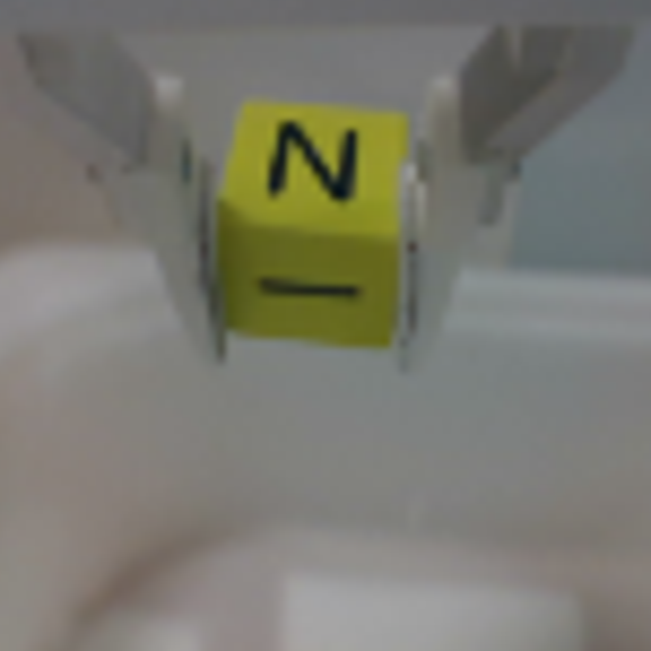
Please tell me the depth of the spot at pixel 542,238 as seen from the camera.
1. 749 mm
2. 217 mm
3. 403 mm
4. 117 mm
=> 3
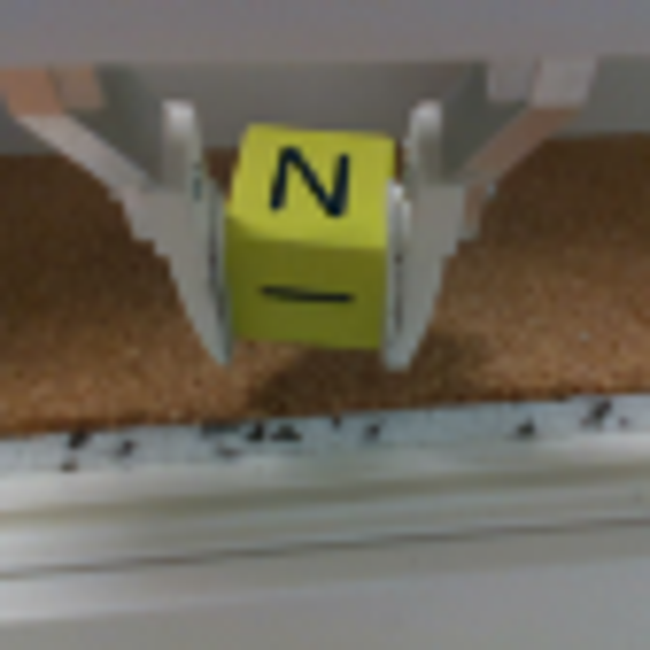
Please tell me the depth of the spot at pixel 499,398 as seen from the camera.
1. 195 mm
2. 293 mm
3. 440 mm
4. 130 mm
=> 1
